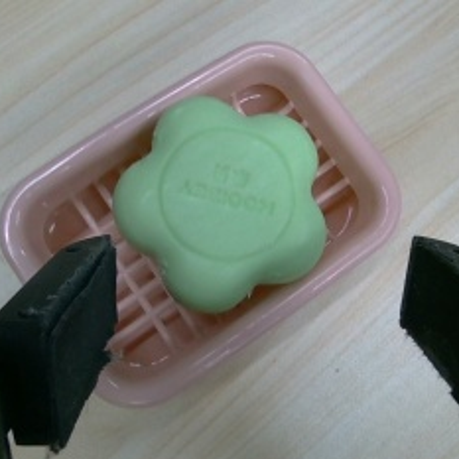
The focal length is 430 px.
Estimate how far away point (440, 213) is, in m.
0.18
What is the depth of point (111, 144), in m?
0.14
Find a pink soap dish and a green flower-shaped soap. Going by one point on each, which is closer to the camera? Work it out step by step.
Pink soap dish: at (367, 178), depth ≈ 15.0 cm
Green flower-shaped soap: at (223, 201), depth ≈ 12.1 cm
Compare the depths: 12.1 < 15.0
Closer to the camera: green flower-shaped soap
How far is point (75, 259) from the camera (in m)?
0.09
